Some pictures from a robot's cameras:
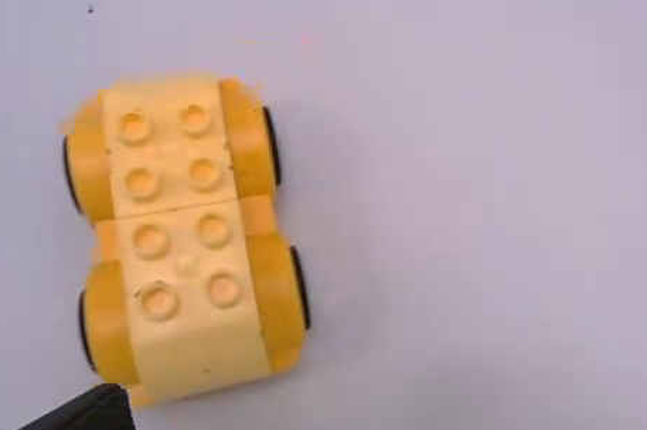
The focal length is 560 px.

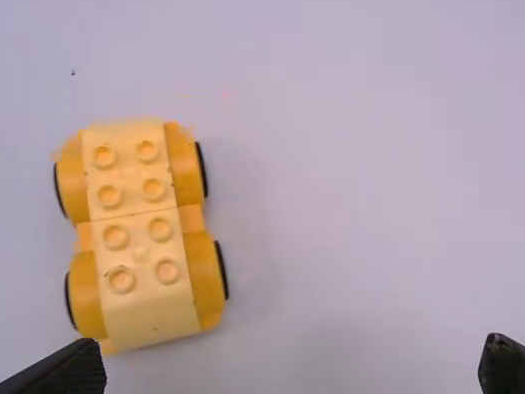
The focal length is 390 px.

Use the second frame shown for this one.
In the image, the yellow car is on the left.
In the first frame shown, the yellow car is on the left.
